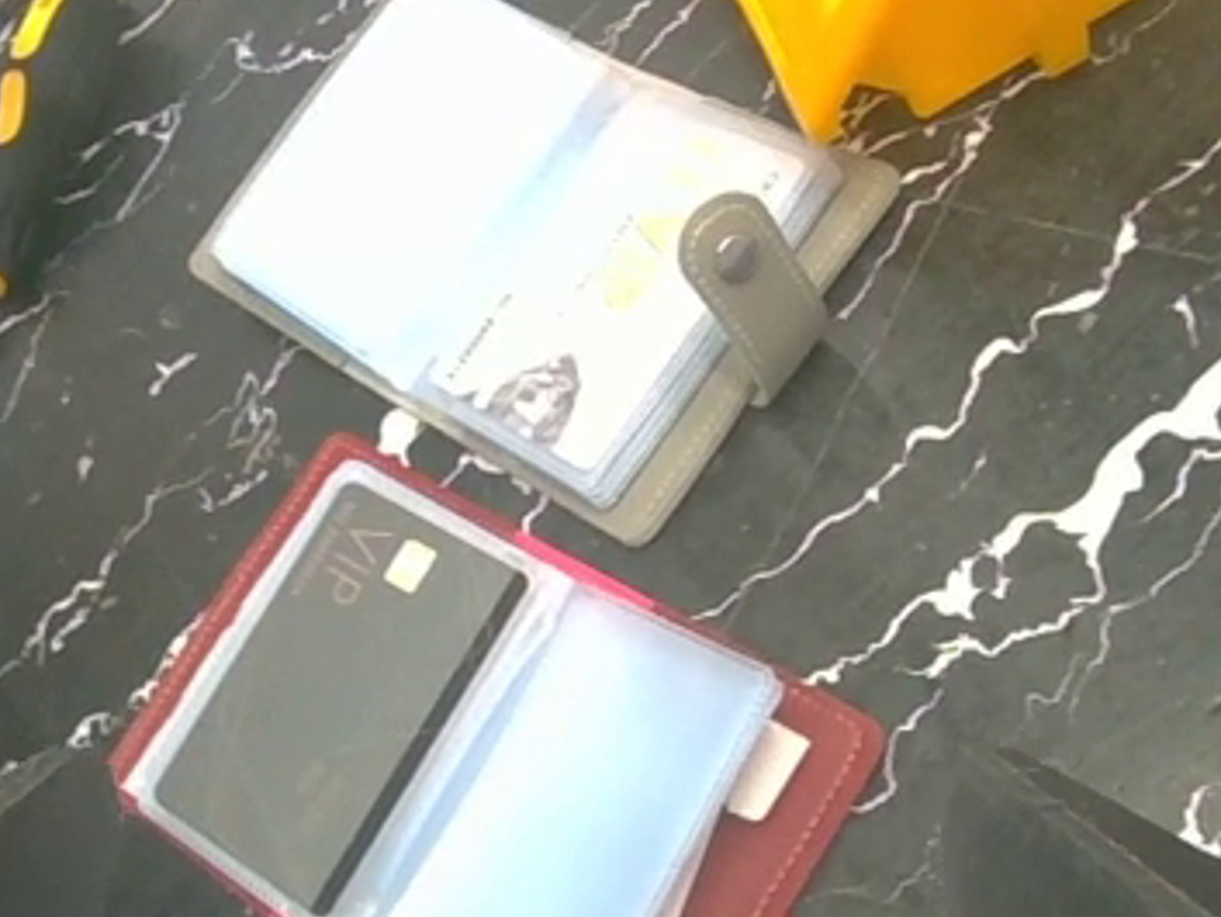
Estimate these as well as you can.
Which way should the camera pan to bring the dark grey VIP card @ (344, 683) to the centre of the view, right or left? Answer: Left
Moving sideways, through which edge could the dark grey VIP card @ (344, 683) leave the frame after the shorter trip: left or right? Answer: Left
